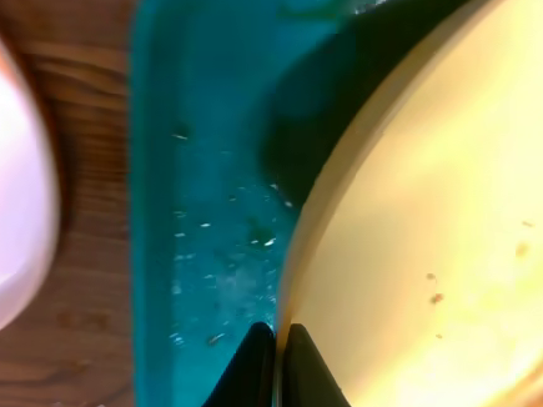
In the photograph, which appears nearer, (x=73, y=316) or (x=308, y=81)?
(x=308, y=81)

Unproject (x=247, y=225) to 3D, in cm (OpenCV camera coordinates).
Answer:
(-1.0, 0.9, 17.0)

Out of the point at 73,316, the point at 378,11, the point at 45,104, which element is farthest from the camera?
the point at 73,316

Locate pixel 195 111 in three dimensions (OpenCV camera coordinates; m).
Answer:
(-0.029, -0.035, 0.154)

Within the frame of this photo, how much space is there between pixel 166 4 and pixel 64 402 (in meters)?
0.208

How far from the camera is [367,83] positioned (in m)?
0.147

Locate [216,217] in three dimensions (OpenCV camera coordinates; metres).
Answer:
(-0.023, 0.006, 0.170)

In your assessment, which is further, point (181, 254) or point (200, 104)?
point (181, 254)

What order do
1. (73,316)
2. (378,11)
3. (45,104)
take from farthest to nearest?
(73,316) > (45,104) > (378,11)

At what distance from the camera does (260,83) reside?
0.149 metres

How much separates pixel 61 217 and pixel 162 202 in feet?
0.159

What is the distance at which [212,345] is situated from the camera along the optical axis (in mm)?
195

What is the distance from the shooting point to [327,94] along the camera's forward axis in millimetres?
149

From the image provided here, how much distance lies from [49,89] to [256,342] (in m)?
0.133

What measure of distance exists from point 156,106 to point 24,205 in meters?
0.075

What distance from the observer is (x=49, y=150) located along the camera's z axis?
0.163m

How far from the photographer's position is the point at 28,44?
0.151 m

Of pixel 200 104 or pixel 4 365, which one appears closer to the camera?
pixel 200 104

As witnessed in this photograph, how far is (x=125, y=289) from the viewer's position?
190mm

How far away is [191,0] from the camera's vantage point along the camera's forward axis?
0.140m

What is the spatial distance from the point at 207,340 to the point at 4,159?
4.66 inches

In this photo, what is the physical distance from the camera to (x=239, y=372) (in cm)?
6.9

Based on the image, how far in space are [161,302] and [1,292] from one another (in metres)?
0.074
